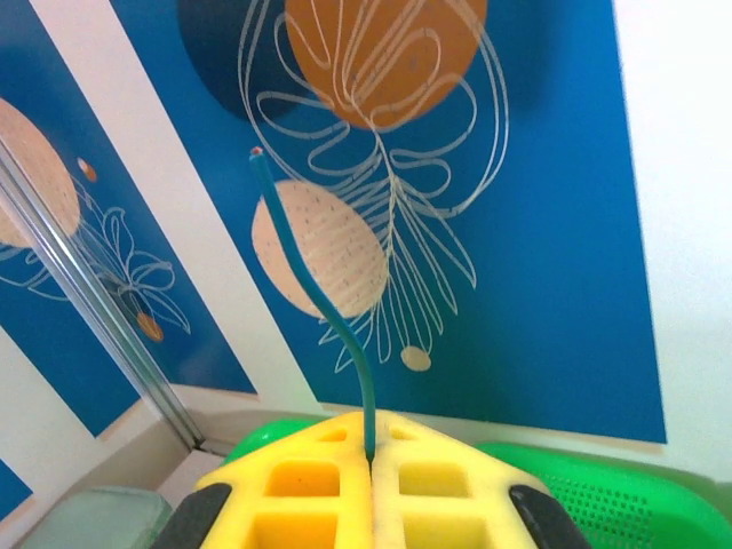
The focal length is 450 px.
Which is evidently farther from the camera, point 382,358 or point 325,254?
point 382,358

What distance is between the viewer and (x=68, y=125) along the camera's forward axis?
57.4 cm

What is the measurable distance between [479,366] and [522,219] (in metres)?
0.17

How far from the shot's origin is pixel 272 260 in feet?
1.71

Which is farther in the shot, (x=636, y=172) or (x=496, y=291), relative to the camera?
(x=496, y=291)

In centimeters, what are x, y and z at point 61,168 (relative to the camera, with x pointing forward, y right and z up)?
(63.5, -43.1, 15.1)

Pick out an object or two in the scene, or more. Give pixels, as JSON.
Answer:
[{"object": "blue-grey cable", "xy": [340, 324]}]

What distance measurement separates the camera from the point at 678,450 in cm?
39.5

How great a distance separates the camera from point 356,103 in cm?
36.8

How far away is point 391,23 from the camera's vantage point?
32.2cm

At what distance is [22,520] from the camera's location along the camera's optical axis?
68.5 centimetres

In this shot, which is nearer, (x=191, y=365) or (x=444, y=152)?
(x=444, y=152)

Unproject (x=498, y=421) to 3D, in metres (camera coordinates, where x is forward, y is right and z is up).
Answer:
(0.487, 0.146, -0.160)

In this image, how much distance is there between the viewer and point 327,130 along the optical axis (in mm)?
395

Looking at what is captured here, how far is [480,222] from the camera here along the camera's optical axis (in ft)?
1.22

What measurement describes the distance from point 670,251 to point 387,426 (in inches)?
12.37

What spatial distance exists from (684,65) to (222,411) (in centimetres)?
79.7

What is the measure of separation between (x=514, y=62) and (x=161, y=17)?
12.89 inches
